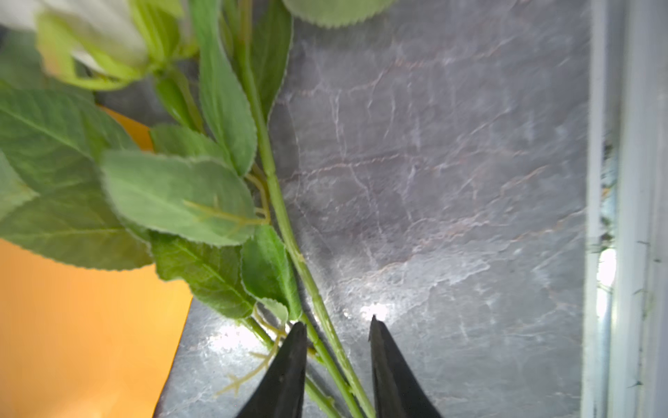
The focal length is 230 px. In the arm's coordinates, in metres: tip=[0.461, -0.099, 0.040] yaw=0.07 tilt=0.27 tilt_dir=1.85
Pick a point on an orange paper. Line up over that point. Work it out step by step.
Orange paper: pixel (91, 327)
Where the gripper would land: (337, 294)
Offset right in the image ≈ -0.140 m
Offset up in the image ≈ -0.023 m
Image right, in the arm's axes = (cos(yaw), sin(yaw)) = (cos(0.07), sin(0.07)) = (0.998, 0.070)
Image up, in the arm's axes = (-sin(yaw), cos(yaw)) = (-0.070, 0.998)
Move = offset right × image right + offset up × image up = -0.140 × (0.998, 0.070) + (-0.023) × (-0.070, 0.998) = (-0.138, -0.033) m
New position = tip + move = (0.461, -0.099) + (-0.138, -0.033) = (0.323, -0.132) m
Distance to move = √((-0.138)² + (-0.033)²) = 0.142 m
Lined up to begin with (within 0.02 m)? 0.142 ≥ 0.02, so no
